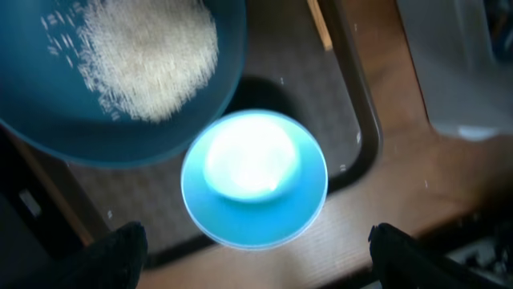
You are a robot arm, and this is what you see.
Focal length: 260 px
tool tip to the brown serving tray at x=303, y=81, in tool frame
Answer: Right 0.042 meters, up 0.019 meters, forward 0.171 meters
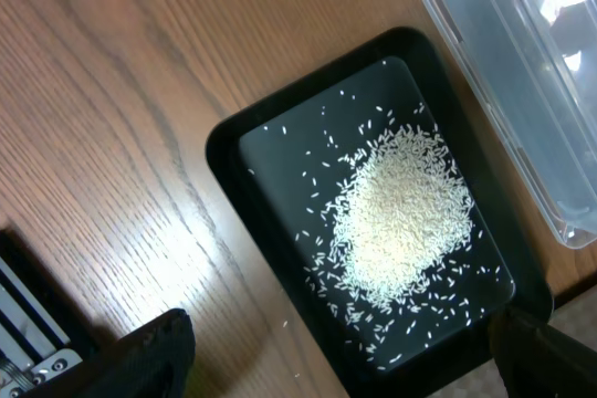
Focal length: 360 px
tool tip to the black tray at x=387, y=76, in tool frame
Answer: Right 0.040 meters, up 0.033 meters, forward 0.242 meters
